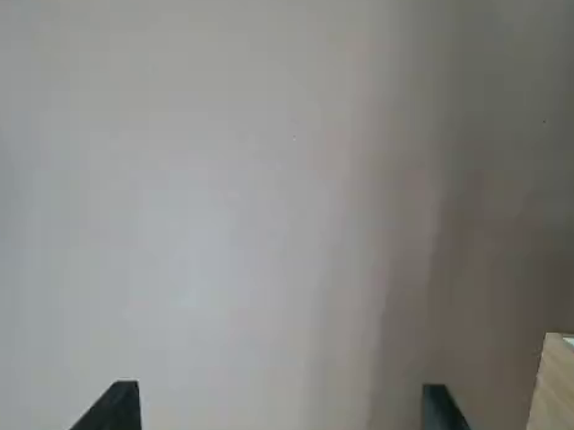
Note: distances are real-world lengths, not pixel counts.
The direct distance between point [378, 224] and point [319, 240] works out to 75 millimetres.
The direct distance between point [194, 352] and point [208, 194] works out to 209 millimetres.
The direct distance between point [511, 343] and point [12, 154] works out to 668 millimetres.
